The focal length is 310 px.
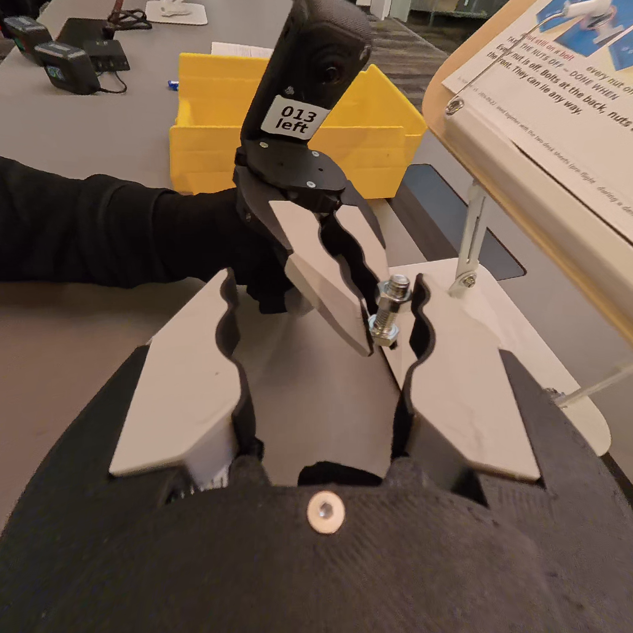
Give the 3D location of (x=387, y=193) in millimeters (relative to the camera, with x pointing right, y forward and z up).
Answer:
(101, 417, 172)

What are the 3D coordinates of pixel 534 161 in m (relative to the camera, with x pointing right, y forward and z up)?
(0.121, 0.162, 0.086)

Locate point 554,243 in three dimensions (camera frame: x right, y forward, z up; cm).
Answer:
(12.1, 15.0, 3.7)

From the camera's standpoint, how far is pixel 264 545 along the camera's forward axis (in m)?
0.05

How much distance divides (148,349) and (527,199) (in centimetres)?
18.2

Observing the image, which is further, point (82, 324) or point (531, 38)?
point (82, 324)

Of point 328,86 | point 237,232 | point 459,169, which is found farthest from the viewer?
point 459,169

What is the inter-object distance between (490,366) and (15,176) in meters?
0.35

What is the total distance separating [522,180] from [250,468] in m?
0.18

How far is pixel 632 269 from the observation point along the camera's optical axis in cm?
11.4

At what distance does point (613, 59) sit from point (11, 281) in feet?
1.56

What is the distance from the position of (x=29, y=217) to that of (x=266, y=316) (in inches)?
7.95

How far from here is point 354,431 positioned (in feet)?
0.81

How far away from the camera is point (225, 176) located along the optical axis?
1.129 feet

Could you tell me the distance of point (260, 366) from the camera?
10.68 inches

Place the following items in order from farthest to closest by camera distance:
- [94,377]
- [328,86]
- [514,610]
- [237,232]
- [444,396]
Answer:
[94,377] → [237,232] → [328,86] → [444,396] → [514,610]

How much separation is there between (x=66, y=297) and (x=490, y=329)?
16.22 inches

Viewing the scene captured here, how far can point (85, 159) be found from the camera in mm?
424

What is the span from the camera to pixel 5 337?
26.7 cm

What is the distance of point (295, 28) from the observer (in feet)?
0.47

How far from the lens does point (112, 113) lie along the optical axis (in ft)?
1.66

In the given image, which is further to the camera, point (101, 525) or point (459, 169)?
point (459, 169)

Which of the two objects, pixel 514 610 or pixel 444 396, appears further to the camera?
pixel 444 396
